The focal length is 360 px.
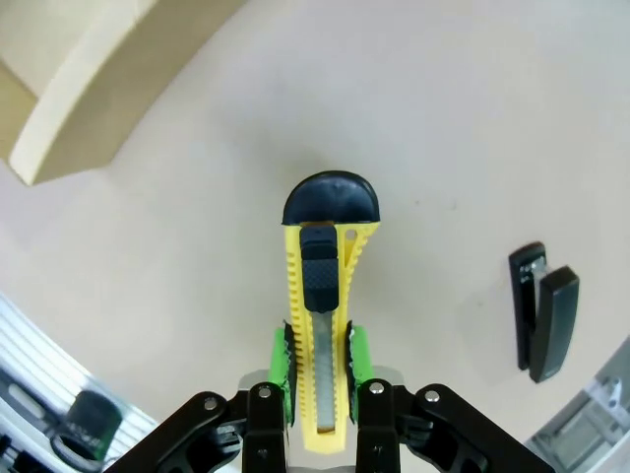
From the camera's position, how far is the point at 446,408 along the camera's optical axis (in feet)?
0.299

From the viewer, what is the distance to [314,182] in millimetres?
118

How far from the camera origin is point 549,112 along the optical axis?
212 mm

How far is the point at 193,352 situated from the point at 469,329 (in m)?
0.213

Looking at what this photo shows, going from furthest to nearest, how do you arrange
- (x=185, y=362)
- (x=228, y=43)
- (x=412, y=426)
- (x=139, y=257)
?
1. (x=185, y=362)
2. (x=139, y=257)
3. (x=228, y=43)
4. (x=412, y=426)

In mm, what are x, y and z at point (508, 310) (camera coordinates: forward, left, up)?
(259, -157, -53)

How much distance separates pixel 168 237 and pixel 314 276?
5.40 inches

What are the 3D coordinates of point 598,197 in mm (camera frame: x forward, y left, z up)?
(235, -241, 40)

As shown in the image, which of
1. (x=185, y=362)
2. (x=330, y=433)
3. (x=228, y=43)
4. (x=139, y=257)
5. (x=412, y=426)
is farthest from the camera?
(x=185, y=362)

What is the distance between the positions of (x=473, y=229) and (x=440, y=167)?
0.052 meters

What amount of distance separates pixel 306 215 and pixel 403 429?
0.250 feet

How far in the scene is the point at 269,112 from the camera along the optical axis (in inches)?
8.02

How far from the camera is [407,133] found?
0.698ft

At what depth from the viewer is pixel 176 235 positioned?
0.725 feet

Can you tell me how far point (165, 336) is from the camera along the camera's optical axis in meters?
0.242

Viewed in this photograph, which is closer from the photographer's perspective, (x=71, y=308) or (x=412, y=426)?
(x=412, y=426)

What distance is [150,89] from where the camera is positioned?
17.3 centimetres

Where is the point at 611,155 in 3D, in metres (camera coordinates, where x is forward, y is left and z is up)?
(0.224, -0.254, 0.077)

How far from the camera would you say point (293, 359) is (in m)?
0.131

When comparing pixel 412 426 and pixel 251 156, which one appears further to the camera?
pixel 251 156

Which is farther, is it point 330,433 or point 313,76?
point 313,76

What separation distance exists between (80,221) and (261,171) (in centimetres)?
13.4

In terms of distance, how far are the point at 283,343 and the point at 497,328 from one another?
214 millimetres
